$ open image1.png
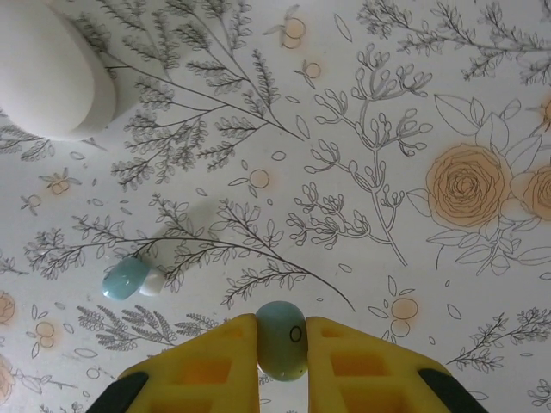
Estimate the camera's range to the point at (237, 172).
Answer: 0.157 metres
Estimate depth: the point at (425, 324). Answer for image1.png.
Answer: 0.163 metres
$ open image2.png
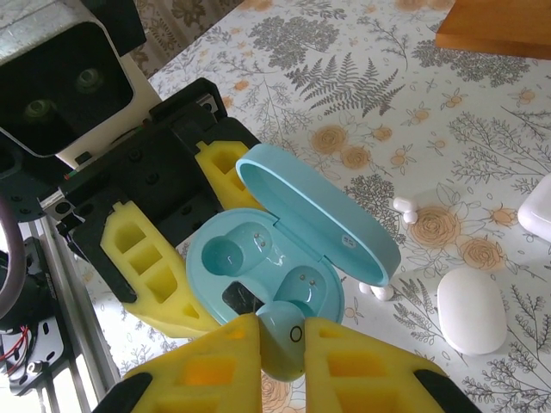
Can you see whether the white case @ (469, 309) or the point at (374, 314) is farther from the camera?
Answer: the point at (374, 314)
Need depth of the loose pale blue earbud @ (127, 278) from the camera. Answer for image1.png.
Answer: 0.150 metres
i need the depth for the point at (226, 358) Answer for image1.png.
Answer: 0.070 metres
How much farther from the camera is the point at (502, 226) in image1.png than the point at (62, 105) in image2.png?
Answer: 0.057 metres
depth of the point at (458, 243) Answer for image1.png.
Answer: 0.159 metres
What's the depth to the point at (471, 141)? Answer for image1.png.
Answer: 0.155 metres
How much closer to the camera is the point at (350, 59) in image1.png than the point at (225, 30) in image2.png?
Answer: 0.411 metres
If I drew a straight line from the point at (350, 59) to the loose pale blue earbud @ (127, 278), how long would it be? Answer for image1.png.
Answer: 0.141 metres
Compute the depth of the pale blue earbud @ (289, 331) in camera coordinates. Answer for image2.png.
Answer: 0.086 metres
